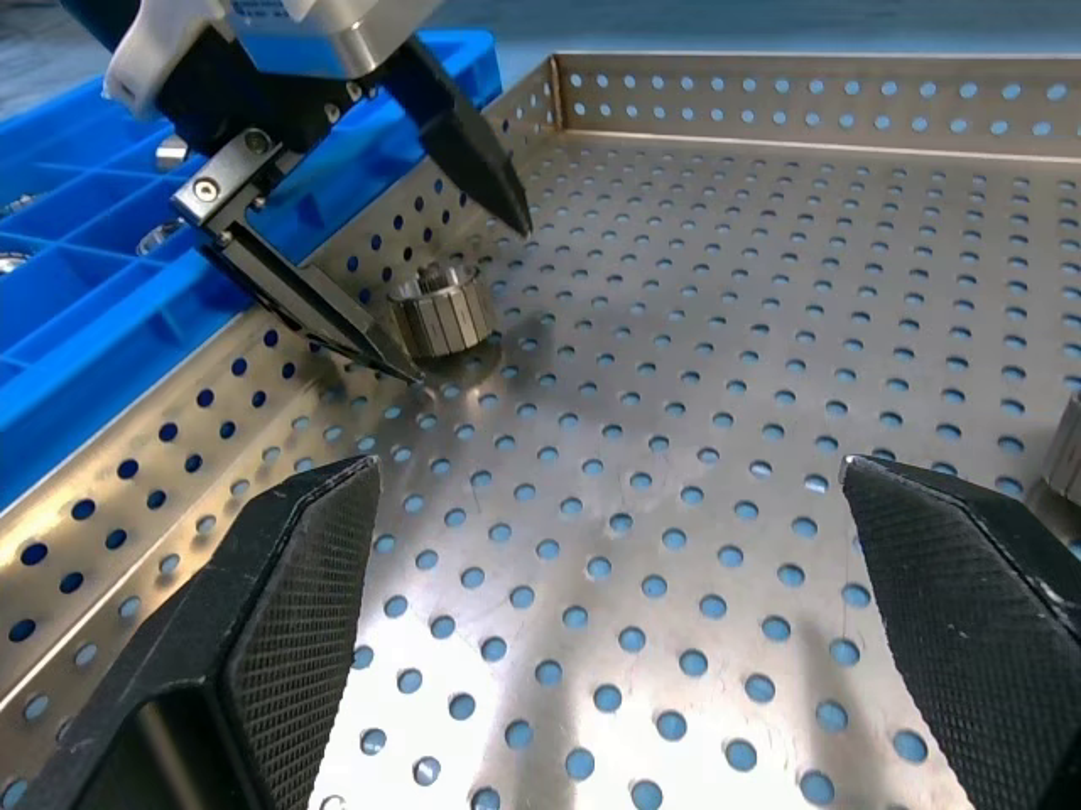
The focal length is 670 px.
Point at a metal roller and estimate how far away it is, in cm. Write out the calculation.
Location: (445, 316)
Edge pixels: (397, 324), (487, 294)
Size in the image = √((487 − 397)² + (324 − 294)²) = 95 px
True size ≈ 3.3 cm
Distance = focal length × true size / size in the image = 670 × 3.3 / 95 = 23.3 cm
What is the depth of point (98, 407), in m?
0.185
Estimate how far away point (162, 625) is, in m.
0.060
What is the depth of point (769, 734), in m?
0.138
